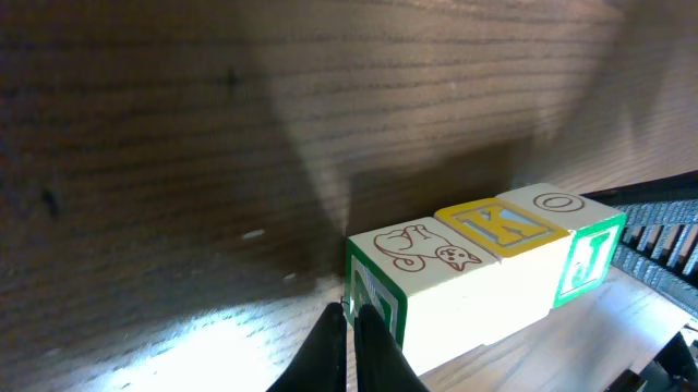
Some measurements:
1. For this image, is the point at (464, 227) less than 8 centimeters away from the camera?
No.
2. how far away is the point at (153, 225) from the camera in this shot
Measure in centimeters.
7.2 centimeters.
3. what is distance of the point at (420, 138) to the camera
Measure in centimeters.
10.6 centimeters.
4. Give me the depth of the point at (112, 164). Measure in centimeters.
6.5 centimeters.
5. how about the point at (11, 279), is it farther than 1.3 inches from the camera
Yes.
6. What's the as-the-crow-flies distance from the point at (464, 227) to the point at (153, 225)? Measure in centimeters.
8.2 centimeters.
